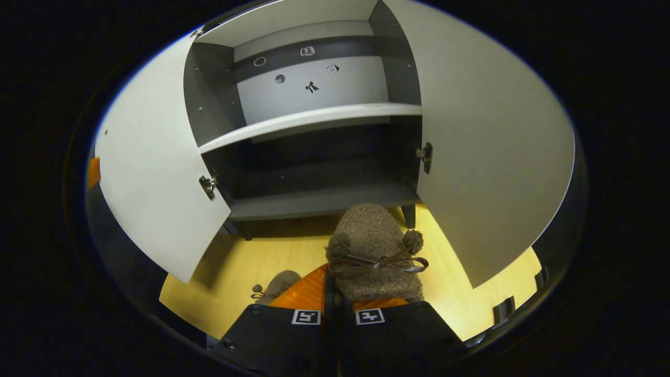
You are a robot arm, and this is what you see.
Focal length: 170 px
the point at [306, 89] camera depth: 43.5 centimeters
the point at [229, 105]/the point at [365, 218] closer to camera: the point at [365, 218]
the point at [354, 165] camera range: 49.6 centimeters
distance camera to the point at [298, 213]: 33.8 centimeters
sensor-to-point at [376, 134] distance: 53.0 centimeters
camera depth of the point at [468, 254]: 15.6 centimeters
